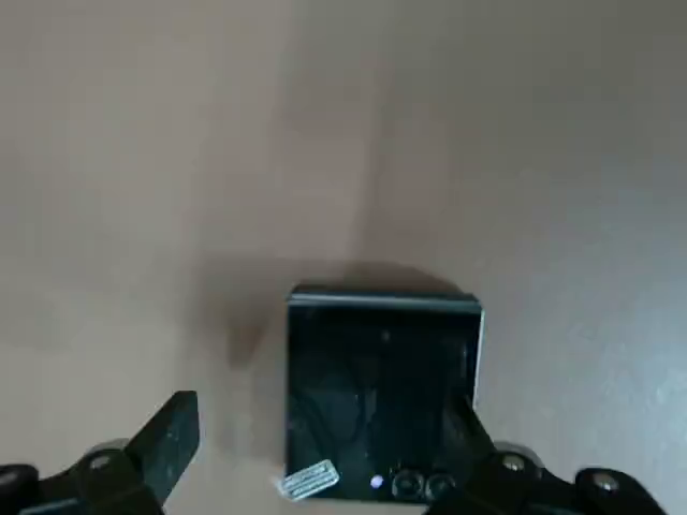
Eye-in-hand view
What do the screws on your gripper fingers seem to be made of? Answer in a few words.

Silvery metal

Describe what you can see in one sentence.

A shiny black box-shaped object with a small pale label and two round features near its lower edge sits on a plain pale surface, with two black gripper fingers at the bottom of the view.

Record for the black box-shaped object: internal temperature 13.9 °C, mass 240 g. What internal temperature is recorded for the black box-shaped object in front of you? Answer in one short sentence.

Its recorded internal temperature is 13.9 °C.

How far away from the viewer does the black block at (369,374) sit? Answer in a sentence.

The black block at (369,374) appears at a camera distance of 15.1 cm.

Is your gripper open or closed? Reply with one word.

Open

How far is point (541,133) located from point (544,108)? Answer in a sentence.

The distance of point (541,133) from point (544,108) is about 0.9 cm.

